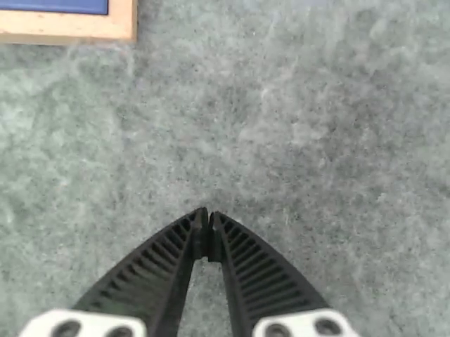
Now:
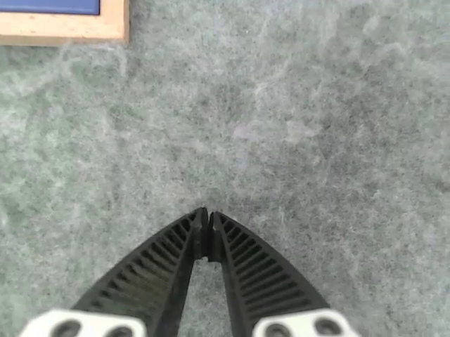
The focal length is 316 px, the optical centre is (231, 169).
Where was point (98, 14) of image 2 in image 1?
[106, 14]
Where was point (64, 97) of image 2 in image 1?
[71, 96]
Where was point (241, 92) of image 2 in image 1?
[247, 93]
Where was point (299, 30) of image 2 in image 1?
[306, 33]
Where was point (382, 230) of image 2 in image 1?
[386, 234]
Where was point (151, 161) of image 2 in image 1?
[157, 162]
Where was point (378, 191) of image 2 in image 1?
[382, 194]
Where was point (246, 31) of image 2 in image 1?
[253, 33]
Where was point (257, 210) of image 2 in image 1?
[262, 212]
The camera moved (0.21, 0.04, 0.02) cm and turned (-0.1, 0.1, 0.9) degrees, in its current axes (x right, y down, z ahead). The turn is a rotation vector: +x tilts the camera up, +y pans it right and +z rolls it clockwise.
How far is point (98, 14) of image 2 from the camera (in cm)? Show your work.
In image 1: (106, 14)
Lens distortion: small
With the camera's turn undone = (106, 14) rotated by (0.1, -0.1, -0.9) degrees = (103, 15)
Disparity in x = 103 - 98 = 5 px, too small to triangulate
Depth ≈ 13.0 cm
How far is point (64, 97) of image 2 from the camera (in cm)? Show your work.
In image 1: (71, 96)
Lens distortion: small
With the camera's turn undone = (71, 96) rotated by (0.1, -0.1, -0.9) degrees = (69, 98)
Disparity in x = 69 - 64 = 5 px, too small to triangulate
Depth ≈ 13.3 cm
